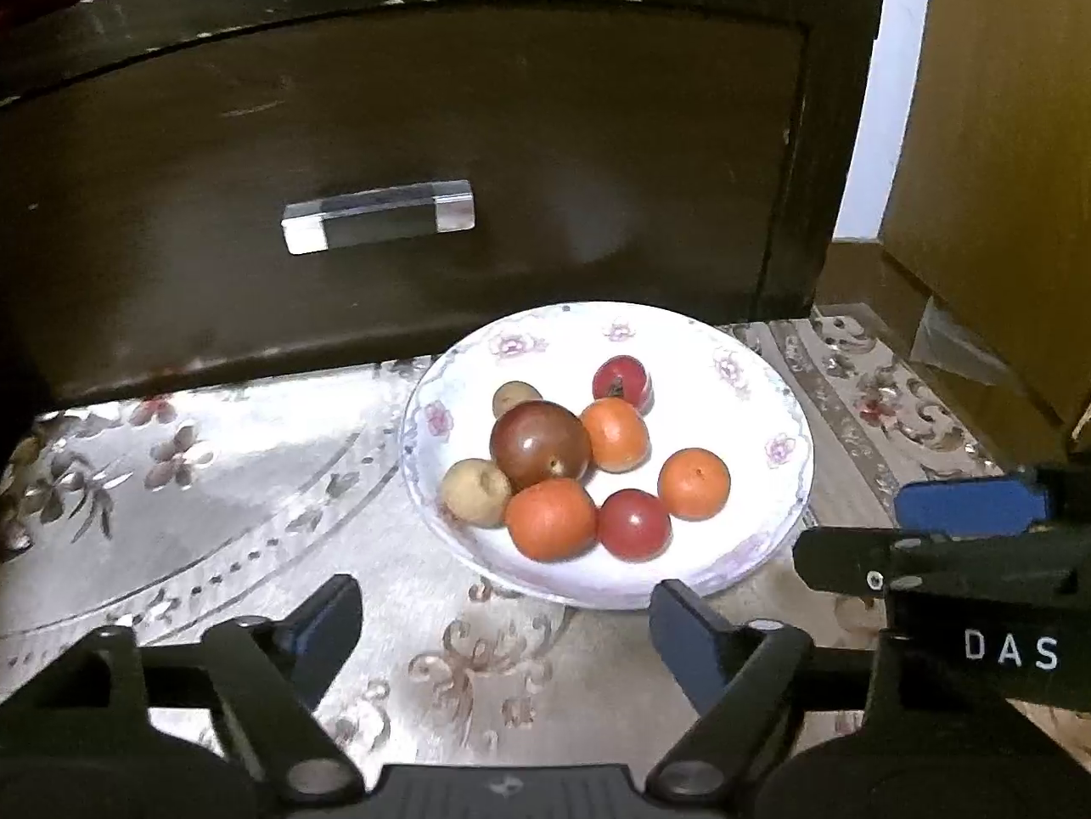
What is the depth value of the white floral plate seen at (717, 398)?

299 millimeters

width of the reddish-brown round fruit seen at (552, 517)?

33 millimeters

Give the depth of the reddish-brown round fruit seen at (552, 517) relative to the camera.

230 millimeters

